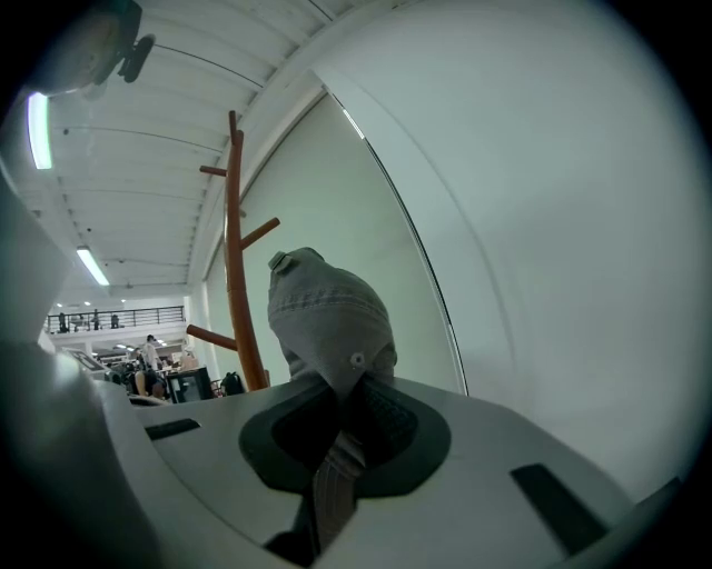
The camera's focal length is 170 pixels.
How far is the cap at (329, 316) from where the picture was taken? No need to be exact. 99 mm
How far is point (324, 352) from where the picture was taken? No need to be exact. 92 mm
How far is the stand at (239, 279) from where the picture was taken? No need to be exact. 243 mm
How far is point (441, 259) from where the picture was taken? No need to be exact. 301 mm
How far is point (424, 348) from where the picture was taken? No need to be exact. 554 mm
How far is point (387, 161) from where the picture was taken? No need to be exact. 341 mm
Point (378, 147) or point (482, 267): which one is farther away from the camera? point (378, 147)
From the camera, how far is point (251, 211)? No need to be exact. 1217 mm
